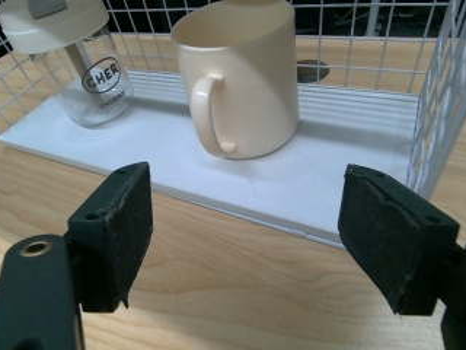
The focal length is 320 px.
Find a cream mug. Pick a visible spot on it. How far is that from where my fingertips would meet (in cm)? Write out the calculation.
Where the fingertips would meet: pixel (245, 193), depth ≈ 11.2 cm
Cream mug: pixel (229, 101), depth ≈ 20.3 cm
Ahead = object depth − fingertip depth = 20.3 − 11.2 = 9.1 cm
Right of the fingertips ≈ -0.3 cm
Down from the fingertips ≈ -5.3 cm
Distance = √(ahead² + right² + down²) = √(9.1² + (-0.3)² + (-5.3)²) = 10.5 cm
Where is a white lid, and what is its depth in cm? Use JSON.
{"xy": [38, 35], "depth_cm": 23.8}
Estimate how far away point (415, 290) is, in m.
0.072
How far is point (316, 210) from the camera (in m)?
0.202
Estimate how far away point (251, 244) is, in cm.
21.2
